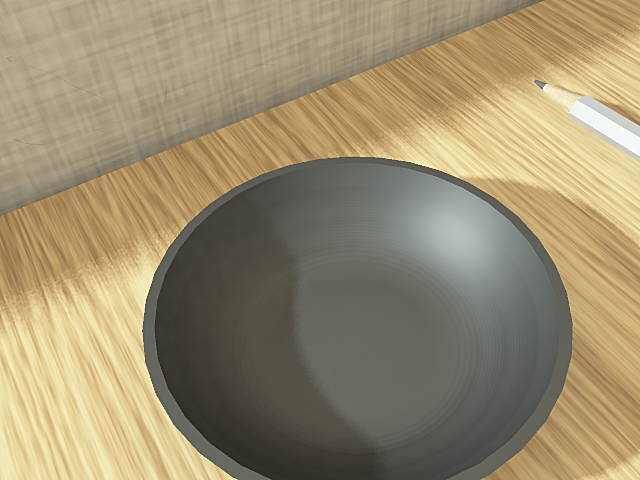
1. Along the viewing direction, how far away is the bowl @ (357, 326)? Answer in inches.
Close to 7.5 in.
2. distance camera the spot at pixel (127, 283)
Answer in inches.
Looks like 8.2 in.
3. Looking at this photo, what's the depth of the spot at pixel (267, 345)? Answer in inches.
The depth is 7.3 in.
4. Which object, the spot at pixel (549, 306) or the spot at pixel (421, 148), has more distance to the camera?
I think the spot at pixel (421, 148).
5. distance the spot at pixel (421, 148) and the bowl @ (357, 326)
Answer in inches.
I get 3.3 in.
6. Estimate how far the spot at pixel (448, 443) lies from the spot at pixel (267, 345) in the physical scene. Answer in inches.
Around 2.2 in.
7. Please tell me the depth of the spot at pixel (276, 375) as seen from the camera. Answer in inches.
It's roughly 7.1 in from the lens.
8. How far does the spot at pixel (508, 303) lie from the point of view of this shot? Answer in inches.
Close to 7.1 in.
